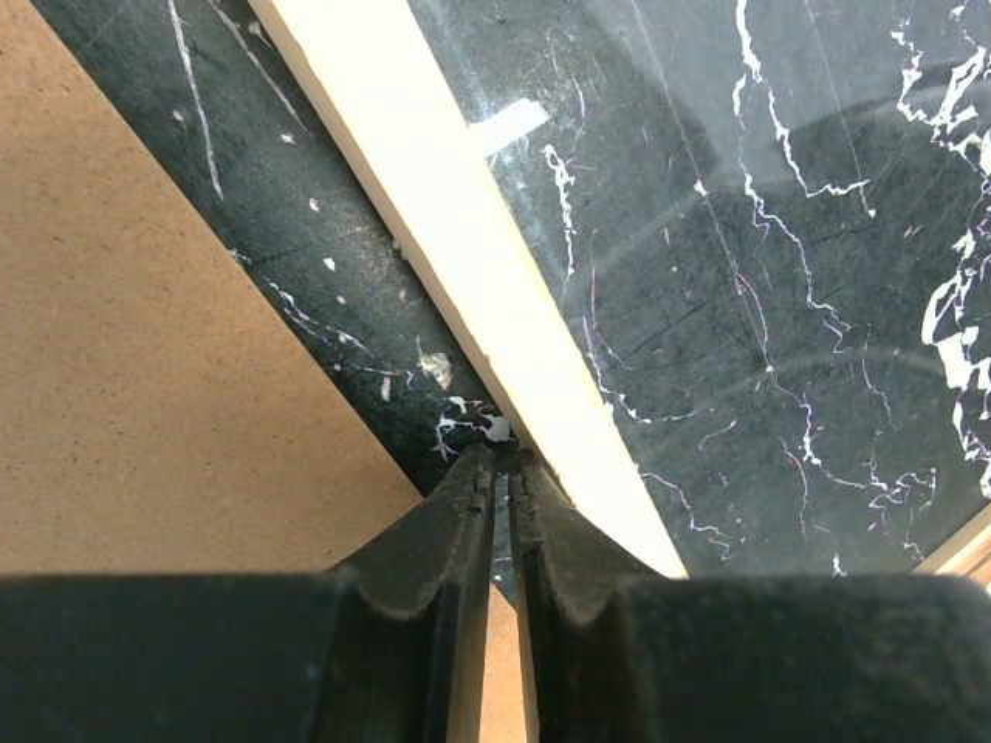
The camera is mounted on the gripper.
Prompt: Sideways distance, fingertips to the brown backing board at (112, 429)?
Response: 6 cm to the left.

